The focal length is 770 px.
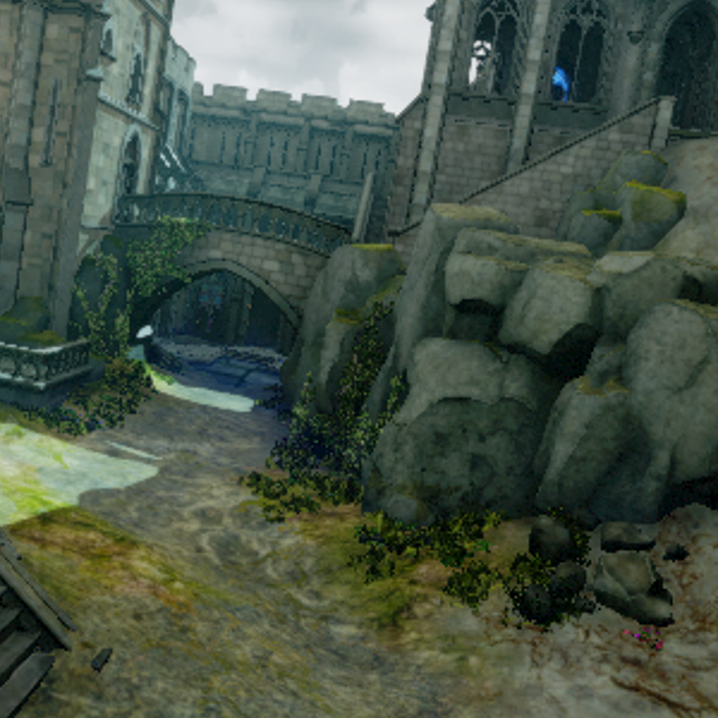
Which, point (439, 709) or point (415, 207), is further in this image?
point (415, 207)

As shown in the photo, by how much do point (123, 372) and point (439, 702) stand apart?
57.9 feet

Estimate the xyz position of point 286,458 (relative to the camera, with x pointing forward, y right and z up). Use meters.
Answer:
(23.46, -2.35, -2.92)

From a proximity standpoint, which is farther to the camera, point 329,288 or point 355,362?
point 329,288

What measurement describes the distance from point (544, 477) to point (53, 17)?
71.3 ft

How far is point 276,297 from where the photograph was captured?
28.9 meters

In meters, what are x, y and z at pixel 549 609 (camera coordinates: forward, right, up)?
(14.35, 3.10, -4.20)

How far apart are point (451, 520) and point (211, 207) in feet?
53.7

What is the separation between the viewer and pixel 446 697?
12760mm

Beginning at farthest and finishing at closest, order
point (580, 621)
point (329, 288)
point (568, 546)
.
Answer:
point (329, 288) > point (568, 546) > point (580, 621)

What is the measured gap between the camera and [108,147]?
2698cm

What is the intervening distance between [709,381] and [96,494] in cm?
1302

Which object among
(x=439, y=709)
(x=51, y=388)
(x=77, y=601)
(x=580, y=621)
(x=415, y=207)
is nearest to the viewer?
(x=77, y=601)

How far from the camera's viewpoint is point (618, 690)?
1289 centimetres

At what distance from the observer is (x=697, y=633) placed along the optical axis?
13.7 metres

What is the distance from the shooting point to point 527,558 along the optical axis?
1566 cm

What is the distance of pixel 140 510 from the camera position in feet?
56.9

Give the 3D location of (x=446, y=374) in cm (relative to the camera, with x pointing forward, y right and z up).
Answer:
(1919, 195, -28)

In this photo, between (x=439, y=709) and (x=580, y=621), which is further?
(x=580, y=621)

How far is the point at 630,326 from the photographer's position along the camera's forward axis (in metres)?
17.2

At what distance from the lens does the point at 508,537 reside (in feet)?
55.1

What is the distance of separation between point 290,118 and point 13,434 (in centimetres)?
3439

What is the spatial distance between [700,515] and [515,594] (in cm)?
405
